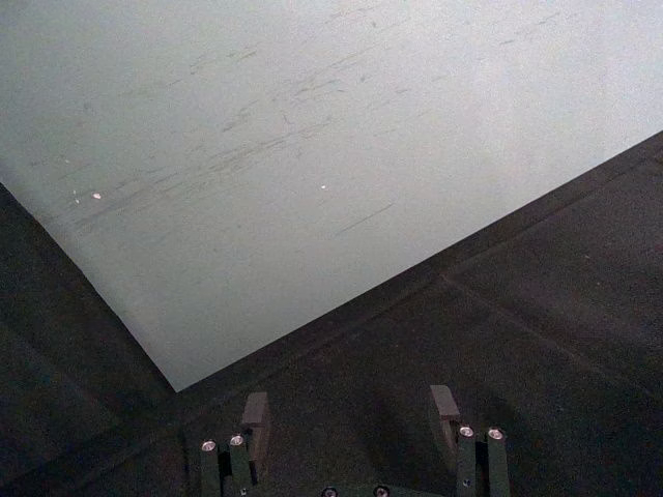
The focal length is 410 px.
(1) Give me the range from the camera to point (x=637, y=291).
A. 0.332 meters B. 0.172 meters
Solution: A
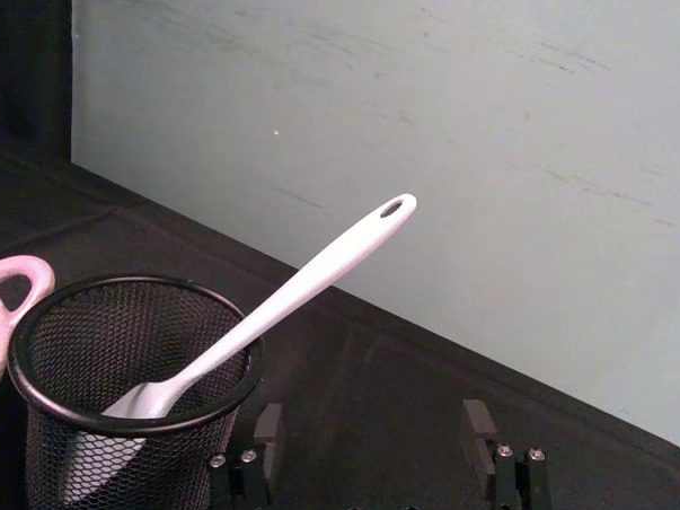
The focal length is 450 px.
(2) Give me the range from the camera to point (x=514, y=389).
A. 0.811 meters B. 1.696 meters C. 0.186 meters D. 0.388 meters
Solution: D
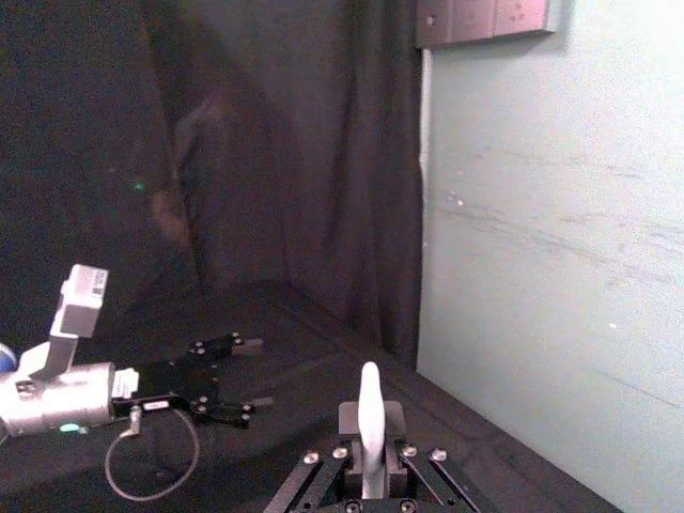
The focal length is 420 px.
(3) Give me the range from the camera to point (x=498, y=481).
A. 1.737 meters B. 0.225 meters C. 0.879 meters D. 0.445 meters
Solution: D
